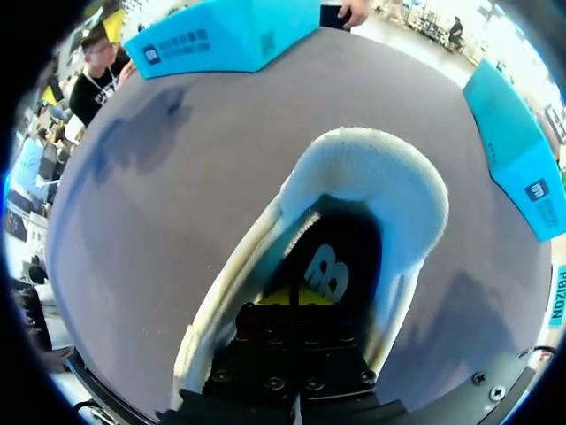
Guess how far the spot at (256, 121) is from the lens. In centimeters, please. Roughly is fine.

Roughly 18 centimeters.

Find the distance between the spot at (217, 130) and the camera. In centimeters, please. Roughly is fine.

Roughly 18 centimeters.

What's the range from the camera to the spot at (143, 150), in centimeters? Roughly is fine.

Roughly 18 centimeters.

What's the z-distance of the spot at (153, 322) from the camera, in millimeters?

Roughly 125 millimeters.

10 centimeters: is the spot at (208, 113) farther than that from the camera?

Yep.

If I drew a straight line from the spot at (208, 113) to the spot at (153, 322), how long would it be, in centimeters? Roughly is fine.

Roughly 25 centimeters.

